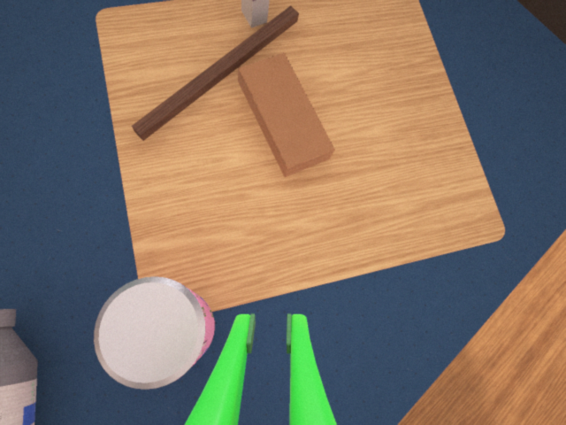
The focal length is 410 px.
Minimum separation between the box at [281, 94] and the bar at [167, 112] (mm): 13 millimeters
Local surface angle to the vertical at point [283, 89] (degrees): 90°
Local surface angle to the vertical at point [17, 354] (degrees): 18°
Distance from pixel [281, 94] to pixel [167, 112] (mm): 114 millimeters
